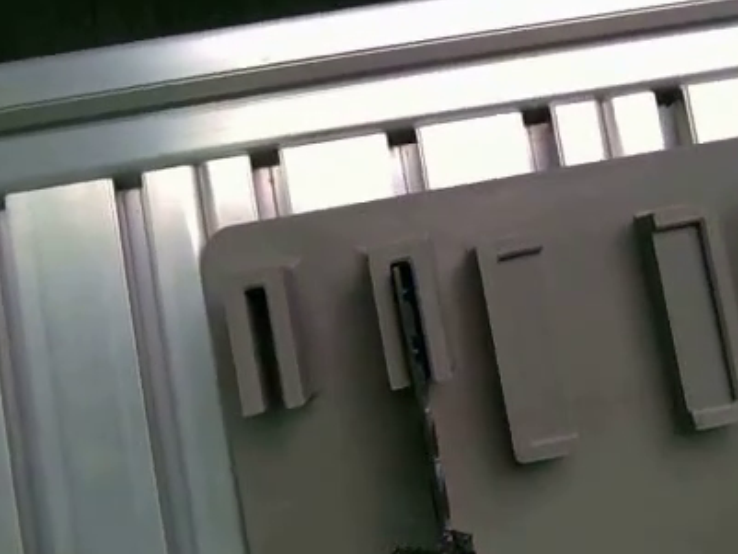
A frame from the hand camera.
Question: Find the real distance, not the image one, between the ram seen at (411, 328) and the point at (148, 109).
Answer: 4 in or so.

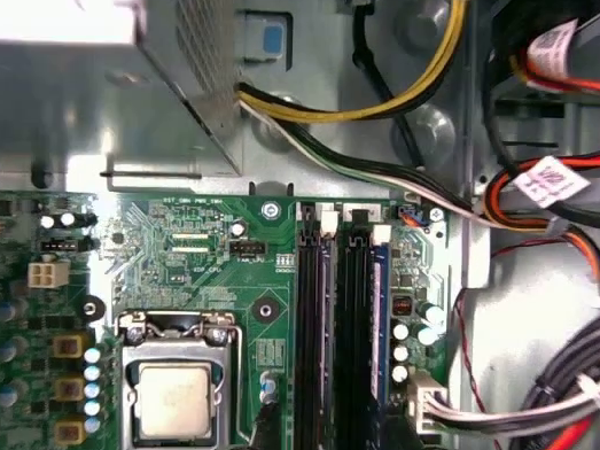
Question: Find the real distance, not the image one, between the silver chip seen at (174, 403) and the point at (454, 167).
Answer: 6 in or so.

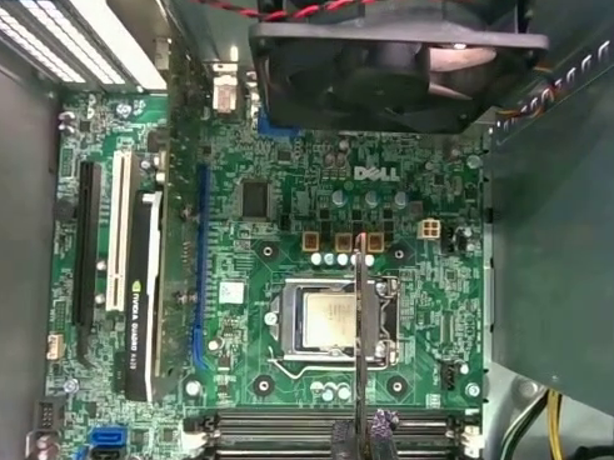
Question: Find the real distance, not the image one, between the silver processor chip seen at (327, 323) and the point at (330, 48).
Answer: 6 in or so.

